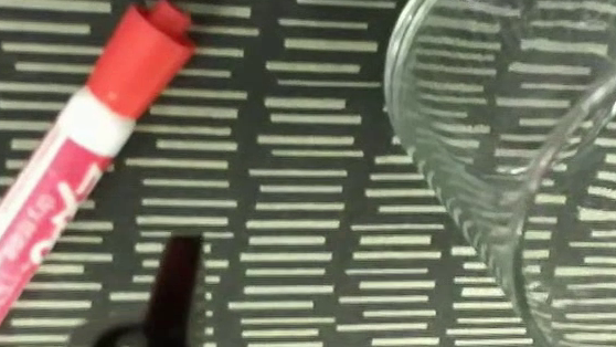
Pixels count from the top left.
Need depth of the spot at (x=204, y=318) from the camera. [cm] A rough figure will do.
24 cm.
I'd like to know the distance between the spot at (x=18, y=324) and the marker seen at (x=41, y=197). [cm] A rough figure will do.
5 cm.
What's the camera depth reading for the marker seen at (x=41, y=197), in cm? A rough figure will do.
20 cm.
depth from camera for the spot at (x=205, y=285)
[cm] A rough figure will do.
24 cm.
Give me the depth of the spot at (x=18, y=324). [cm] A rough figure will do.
23 cm.
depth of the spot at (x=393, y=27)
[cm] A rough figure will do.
22 cm.
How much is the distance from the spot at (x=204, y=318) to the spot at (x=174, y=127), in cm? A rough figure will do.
6 cm.
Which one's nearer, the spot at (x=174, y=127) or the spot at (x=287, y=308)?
The spot at (x=174, y=127).
